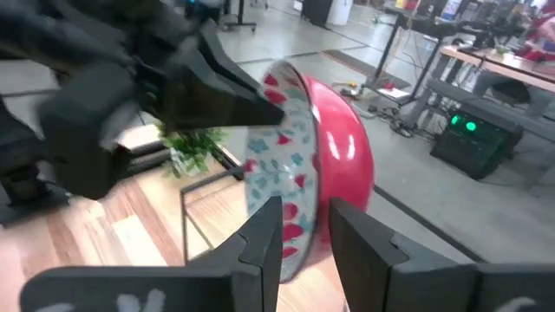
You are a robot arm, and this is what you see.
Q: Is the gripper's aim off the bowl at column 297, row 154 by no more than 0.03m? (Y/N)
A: Y
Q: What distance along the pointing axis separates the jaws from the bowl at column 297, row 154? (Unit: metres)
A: 0.095m ahead.
